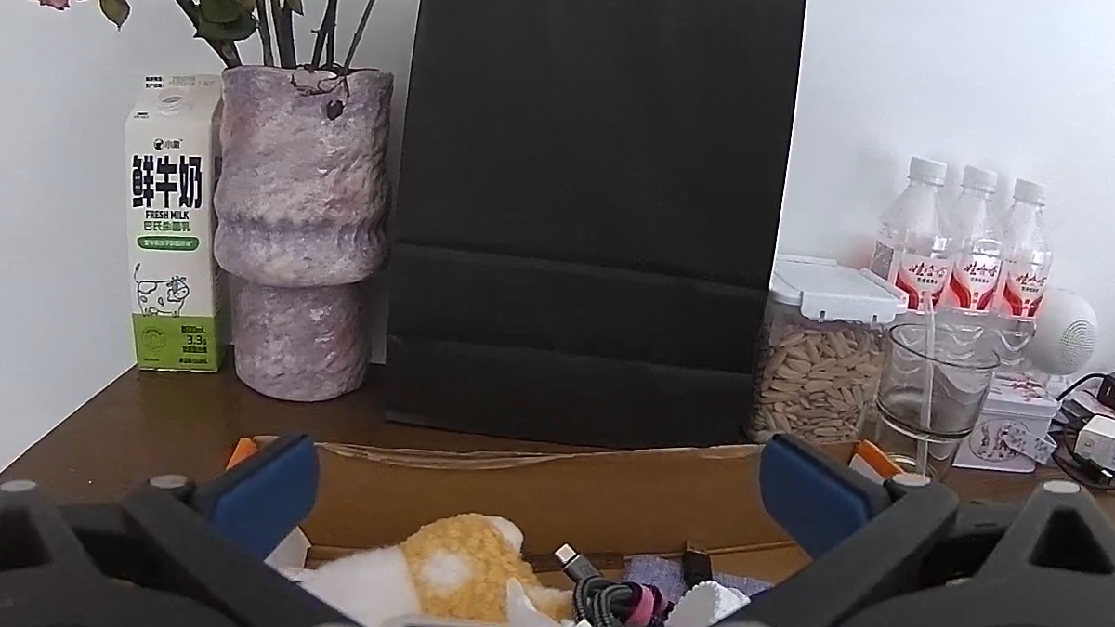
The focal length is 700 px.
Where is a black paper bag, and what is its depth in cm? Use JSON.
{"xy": [595, 147], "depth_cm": 44.3}
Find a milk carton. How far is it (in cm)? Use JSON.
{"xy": [172, 159], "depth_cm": 46.3}
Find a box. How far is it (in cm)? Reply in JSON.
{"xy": [1008, 440], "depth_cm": 45.3}
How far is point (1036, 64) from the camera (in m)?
0.514
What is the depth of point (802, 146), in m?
0.545
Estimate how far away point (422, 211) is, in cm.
45.6
